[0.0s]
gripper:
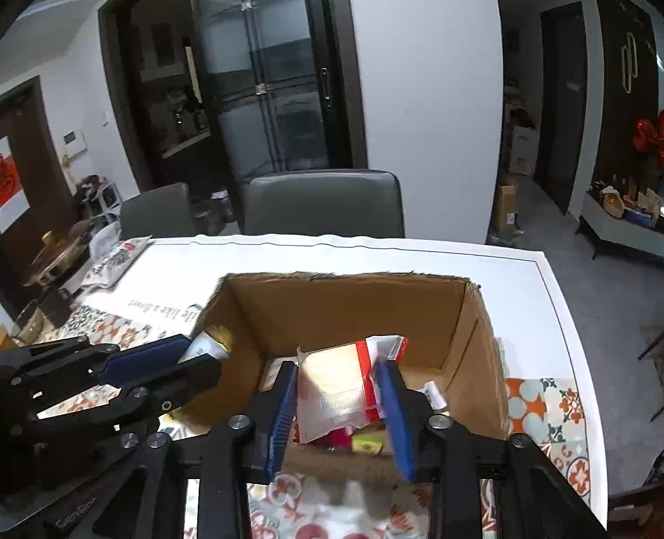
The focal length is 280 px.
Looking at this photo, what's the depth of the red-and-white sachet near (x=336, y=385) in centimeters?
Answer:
Approximately 12 centimetres
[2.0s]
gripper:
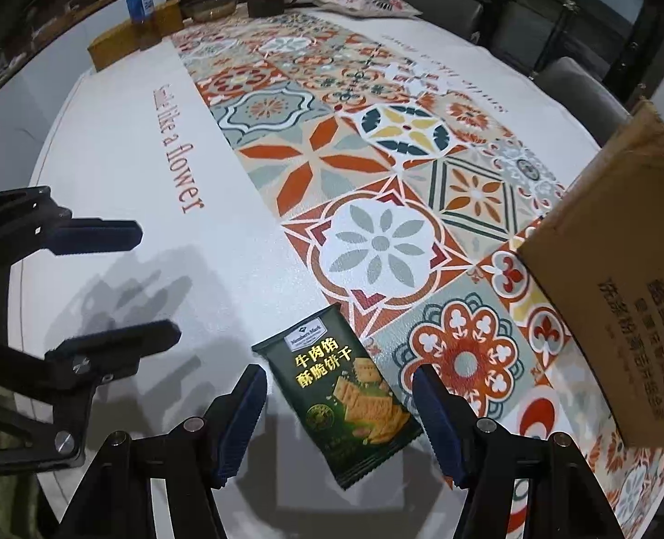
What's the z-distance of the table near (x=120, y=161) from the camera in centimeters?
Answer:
Approximately 22 centimetres
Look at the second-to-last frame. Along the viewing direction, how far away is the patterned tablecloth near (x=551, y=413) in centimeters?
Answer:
Approximately 23 centimetres
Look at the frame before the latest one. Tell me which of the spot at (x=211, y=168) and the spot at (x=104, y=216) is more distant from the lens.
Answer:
The spot at (x=211, y=168)
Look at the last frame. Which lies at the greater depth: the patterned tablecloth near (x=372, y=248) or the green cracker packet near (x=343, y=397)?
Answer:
The patterned tablecloth
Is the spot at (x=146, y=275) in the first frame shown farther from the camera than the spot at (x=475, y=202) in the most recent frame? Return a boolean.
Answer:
True
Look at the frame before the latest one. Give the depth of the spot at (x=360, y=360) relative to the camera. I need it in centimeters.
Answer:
Approximately 13 centimetres
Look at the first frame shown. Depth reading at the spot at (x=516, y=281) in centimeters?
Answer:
Approximately 42 centimetres
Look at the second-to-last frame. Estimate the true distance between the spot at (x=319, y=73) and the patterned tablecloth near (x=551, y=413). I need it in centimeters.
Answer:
Approximately 142 centimetres
